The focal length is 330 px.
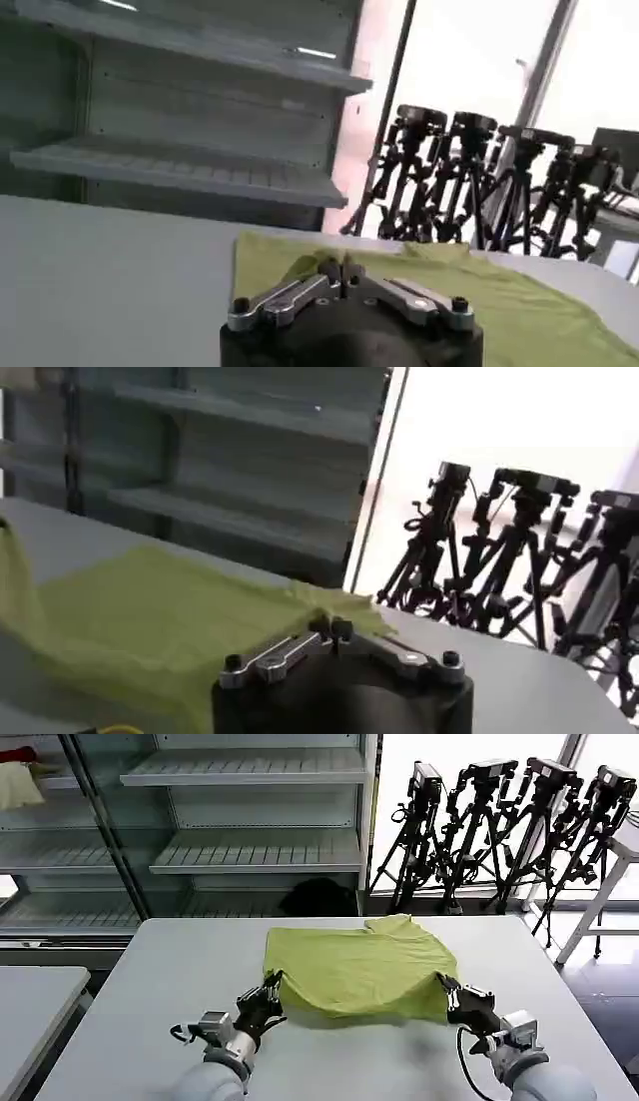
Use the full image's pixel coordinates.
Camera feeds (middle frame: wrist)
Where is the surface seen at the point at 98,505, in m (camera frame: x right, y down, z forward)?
(-0.824, -0.190, 1.201)

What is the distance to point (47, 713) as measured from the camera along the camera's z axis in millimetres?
271

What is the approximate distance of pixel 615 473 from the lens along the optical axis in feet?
4.313

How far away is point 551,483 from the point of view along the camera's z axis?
1.003m

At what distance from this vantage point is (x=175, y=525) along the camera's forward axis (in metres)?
1.537

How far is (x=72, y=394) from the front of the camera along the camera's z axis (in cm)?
101.5

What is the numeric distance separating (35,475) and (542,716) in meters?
1.704

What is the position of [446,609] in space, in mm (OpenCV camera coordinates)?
(420, 176, 1123)

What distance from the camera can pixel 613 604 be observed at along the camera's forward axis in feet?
3.336

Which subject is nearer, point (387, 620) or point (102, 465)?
point (387, 620)

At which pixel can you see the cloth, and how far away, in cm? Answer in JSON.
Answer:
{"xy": [150, 617], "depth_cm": 42.3}

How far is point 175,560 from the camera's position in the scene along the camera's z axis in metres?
0.595

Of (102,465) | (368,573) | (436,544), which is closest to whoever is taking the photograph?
(436,544)

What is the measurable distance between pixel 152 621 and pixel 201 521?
0.771 metres

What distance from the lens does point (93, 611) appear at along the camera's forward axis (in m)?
0.409

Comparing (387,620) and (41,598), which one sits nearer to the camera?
(41,598)

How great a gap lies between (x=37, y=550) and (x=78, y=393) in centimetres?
76.0

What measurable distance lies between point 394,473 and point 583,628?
868mm
